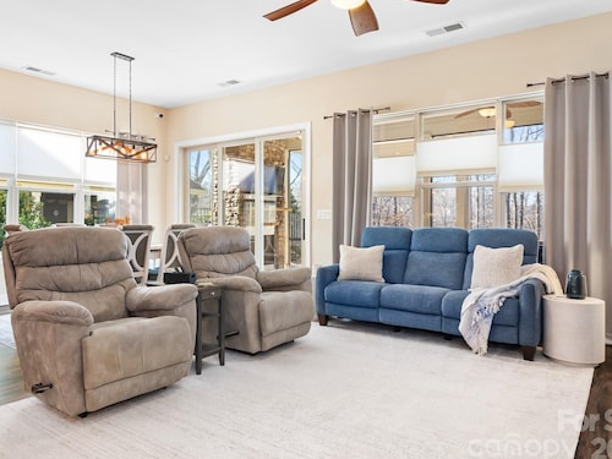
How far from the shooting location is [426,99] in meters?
5.28

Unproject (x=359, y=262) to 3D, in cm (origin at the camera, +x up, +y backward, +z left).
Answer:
(-34, -482, -55)

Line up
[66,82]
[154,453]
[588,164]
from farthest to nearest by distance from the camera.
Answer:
[66,82] → [588,164] → [154,453]

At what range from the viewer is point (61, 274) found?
9.63 ft

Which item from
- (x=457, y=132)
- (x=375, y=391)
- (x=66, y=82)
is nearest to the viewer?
(x=375, y=391)

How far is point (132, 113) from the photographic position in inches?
288

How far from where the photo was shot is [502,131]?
4870 mm

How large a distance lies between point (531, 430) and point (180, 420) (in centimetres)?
183

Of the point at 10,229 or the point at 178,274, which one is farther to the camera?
the point at 10,229

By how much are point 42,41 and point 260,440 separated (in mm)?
4757

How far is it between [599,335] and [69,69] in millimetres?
6311

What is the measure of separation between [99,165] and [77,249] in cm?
438

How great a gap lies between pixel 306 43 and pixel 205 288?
3.07 metres

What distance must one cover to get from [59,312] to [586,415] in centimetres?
293

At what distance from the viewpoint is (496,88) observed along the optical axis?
485cm

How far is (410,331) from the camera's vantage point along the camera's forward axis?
453 centimetres

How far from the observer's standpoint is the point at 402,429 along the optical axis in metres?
2.41

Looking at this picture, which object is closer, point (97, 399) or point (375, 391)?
point (97, 399)

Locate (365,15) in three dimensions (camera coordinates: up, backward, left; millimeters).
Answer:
(1465, -3131, -404)

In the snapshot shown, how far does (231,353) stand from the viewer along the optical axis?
3.74 metres

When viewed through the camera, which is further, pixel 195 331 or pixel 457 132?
pixel 457 132

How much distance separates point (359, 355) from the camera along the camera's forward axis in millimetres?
3714

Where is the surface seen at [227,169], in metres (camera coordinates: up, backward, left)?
(0.97, -7.38, 1.28)
